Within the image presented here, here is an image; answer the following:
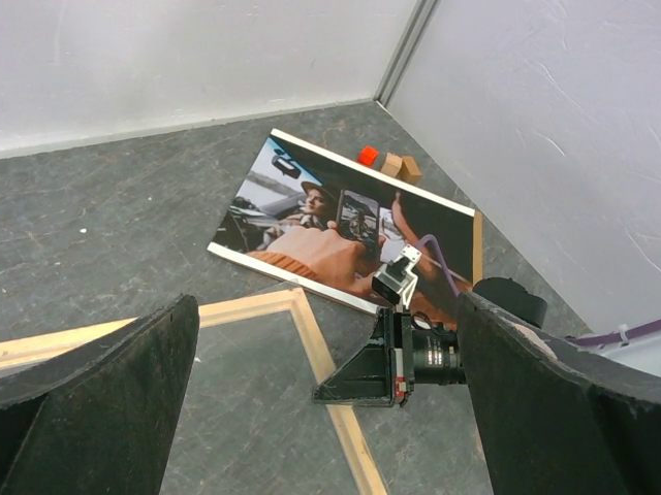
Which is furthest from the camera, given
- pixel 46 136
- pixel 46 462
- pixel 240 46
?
pixel 240 46

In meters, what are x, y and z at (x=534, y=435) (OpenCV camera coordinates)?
(0.042, 0.039, 0.092)

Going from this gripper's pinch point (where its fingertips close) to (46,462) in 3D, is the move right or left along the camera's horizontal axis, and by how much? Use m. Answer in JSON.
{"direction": "left", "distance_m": 0.043}

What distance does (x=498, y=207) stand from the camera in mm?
849

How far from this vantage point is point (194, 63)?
679mm

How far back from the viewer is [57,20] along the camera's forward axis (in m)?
0.531

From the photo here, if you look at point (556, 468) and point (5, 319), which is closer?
point (556, 468)

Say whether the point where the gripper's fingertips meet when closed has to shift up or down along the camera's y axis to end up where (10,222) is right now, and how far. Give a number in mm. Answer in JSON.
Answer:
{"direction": "up", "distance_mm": 50}

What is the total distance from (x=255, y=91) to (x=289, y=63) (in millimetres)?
77

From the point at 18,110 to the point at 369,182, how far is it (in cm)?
52.2

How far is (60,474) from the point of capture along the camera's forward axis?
7.4 cm

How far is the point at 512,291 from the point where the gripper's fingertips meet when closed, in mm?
322

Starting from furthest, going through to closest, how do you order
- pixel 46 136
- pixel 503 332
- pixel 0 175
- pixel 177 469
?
1. pixel 46 136
2. pixel 0 175
3. pixel 177 469
4. pixel 503 332

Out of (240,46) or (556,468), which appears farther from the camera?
(240,46)

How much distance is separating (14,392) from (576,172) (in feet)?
2.639

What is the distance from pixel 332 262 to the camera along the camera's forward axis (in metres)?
0.648

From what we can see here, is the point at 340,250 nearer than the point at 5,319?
No

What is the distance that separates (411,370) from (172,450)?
251mm

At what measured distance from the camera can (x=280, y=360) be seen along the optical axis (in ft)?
1.762

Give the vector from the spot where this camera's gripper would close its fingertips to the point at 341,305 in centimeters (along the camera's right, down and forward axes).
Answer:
(1.6, 6.1, 46.4)

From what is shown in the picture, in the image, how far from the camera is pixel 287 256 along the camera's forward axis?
0.629m

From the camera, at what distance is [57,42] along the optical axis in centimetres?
54.9

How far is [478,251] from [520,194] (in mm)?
145

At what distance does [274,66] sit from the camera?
770 millimetres

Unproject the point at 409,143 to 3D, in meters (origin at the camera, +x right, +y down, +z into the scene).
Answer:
(0.159, -0.209, 0.901)

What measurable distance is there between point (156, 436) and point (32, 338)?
437 millimetres

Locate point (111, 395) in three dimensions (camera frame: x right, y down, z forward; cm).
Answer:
(-4.5, 3.0, 9.0)
